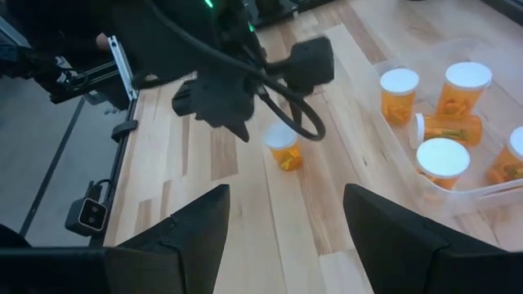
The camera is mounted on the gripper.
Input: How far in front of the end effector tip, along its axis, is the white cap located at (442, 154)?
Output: 5.9 inches
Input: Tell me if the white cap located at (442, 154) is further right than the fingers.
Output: yes
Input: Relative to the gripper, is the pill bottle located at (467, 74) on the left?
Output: no
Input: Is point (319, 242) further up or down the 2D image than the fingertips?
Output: down
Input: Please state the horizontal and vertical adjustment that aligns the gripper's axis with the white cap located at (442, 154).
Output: right: 6.7 inches, down: 1.7 inches
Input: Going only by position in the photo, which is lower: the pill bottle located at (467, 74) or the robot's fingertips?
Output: the robot's fingertips
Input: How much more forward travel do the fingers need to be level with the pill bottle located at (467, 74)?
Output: 8.9 inches
